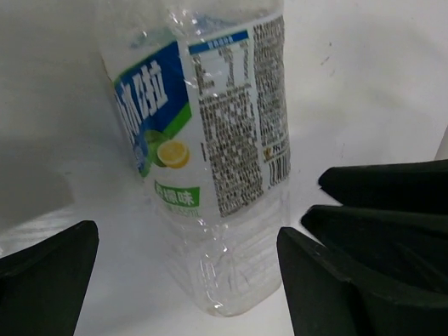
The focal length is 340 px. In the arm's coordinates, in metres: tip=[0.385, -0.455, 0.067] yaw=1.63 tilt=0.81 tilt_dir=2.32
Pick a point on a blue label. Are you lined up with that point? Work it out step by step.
Blue label: at (152, 101)
Going straight down, the gripper lands at: (137, 200)
Gap right in the picture ≈ -0.018 m (measured parallel to the ground, though from here the point appears right of the landing spot)
Gap up in the picture ≈ 0.058 m
Picture right, in the arm's axes = (cos(yaw), sin(yaw)) = (cos(1.63), sin(1.63)) = (-0.059, 0.998)
Picture up, in the arm's axes = (-sin(yaw), cos(yaw)) = (-0.998, -0.059)
Move = gap right × picture right + gap up × picture up = -0.018 × (-0.059, 0.998) + 0.058 × (-0.998, -0.059) = (-0.057, -0.021) m
New position = tip + move = (0.385, -0.455) + (-0.057, -0.021) = (0.328, -0.476) m
Distance to move = √((-0.057)² + (-0.021)²) = 0.061 m
Lined up (within 0.02 m)? 0.061 ≥ 0.02, so no
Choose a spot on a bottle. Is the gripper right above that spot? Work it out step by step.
Bottle: at (192, 54)
Going straight down, the gripper lands at: (137, 200)
Gap right in the picture ≈ -0.010 m (measured parallel to the ground, though from here the point appears right of the landing spot)
Gap up in the picture ≈ 0.074 m
Picture right, in the arm's axes = (cos(yaw), sin(yaw)) = (cos(1.63), sin(1.63)) = (-0.059, 0.998)
Picture up, in the arm's axes = (-sin(yaw), cos(yaw)) = (-0.998, -0.059)
Move = gap right × picture right + gap up × picture up = -0.010 × (-0.059, 0.998) + 0.074 × (-0.998, -0.059) = (-0.073, -0.014) m
New position = tip + move = (0.385, -0.455) + (-0.073, -0.014) = (0.312, -0.469) m
Distance to move = √((-0.073)² + (-0.014)²) = 0.074 m
Lined up (within 0.02 m)? 0.074 ≥ 0.02, so no
